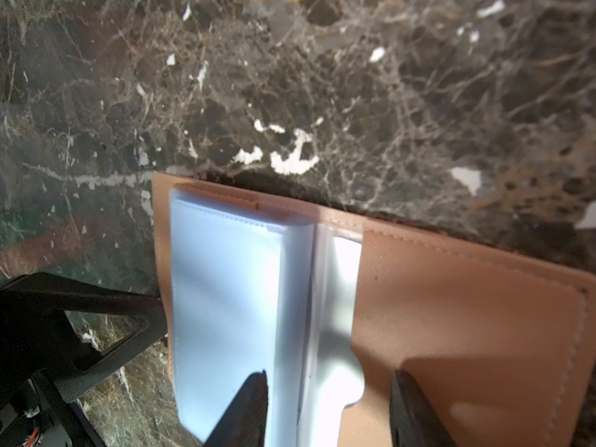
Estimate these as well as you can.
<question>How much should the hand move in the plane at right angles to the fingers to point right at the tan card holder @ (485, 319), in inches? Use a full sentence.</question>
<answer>For a straight-on approach to the tan card holder @ (485, 319), shift the end effector 1.6 in right and 1.1 in up.</answer>
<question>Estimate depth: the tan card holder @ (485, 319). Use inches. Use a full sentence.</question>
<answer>Seen from the camera, the tan card holder @ (485, 319) lies at a depth of 3.1 in.</answer>
